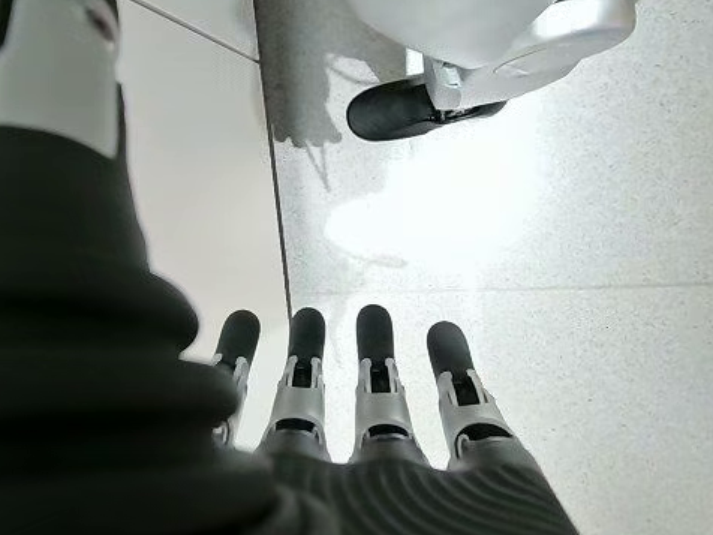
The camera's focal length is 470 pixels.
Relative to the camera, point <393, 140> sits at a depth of 0.577 meters.
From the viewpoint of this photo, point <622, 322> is 0.635 meters away.
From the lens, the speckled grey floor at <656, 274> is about 0.618 meters away.
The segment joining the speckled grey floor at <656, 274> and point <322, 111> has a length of 0.454 meters.
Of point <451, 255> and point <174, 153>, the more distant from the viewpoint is point <451, 255>.
